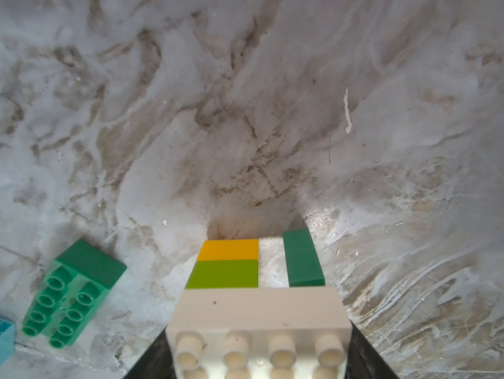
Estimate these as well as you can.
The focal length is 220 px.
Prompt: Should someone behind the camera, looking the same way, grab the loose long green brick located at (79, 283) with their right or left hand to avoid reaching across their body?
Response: left

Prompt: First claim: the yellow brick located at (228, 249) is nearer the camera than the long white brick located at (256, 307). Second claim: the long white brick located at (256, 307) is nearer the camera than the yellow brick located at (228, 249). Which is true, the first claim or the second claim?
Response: the second claim

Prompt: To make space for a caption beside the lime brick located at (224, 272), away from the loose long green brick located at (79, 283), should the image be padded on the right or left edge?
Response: right

